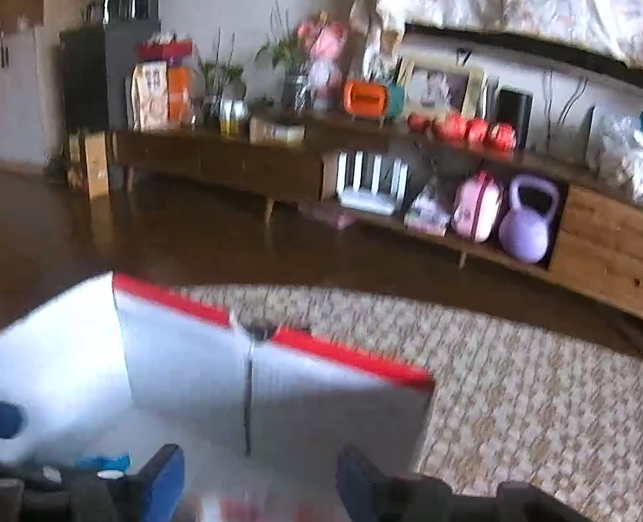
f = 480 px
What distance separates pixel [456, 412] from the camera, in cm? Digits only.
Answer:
34.9
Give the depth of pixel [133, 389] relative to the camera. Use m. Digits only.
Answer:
0.315
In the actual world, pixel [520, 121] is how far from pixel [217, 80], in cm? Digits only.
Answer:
136.2
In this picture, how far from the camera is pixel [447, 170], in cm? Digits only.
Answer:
171.9
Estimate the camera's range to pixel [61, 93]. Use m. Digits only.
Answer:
2.434
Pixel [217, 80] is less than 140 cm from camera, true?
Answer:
no
